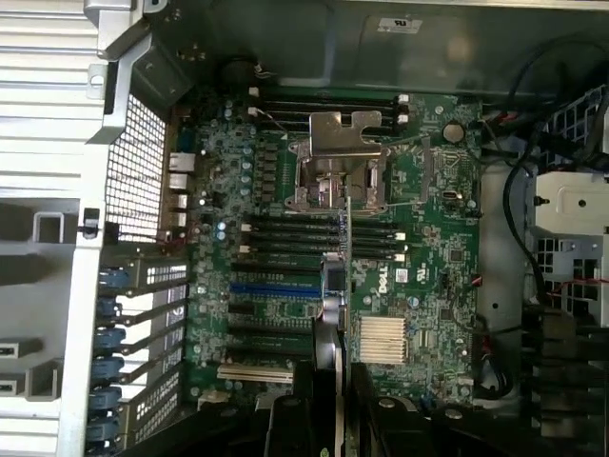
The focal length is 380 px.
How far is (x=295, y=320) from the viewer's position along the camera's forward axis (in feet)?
1.211

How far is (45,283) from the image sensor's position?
39.6 cm

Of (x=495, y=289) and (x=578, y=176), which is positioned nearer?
(x=578, y=176)

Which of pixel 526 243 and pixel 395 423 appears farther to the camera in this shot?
pixel 526 243

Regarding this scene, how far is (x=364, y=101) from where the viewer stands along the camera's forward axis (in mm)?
378

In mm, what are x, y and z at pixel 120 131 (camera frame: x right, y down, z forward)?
(-120, -66, 244)

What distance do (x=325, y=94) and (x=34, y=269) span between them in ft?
1.174

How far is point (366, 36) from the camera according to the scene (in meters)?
0.293

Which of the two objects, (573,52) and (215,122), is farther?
(215,122)

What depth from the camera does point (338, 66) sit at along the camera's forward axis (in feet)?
1.125

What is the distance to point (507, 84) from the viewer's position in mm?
348

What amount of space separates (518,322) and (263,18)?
1.172ft

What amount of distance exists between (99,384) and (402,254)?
270 mm

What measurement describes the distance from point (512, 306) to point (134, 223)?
1.158ft

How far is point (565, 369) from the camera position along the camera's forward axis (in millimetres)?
287

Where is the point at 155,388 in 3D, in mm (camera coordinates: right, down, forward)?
(-123, 130, 309)

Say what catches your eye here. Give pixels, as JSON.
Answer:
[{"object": "gpu", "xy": [336, 305]}, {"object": "CPU socket", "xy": [338, 172]}]

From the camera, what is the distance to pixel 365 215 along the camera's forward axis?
373 millimetres
